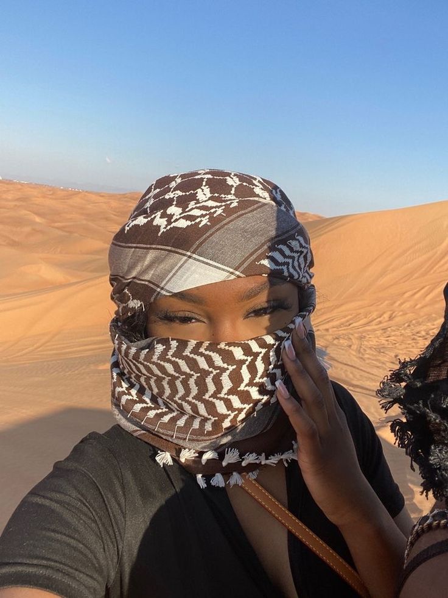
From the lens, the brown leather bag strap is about 0.768 m away.
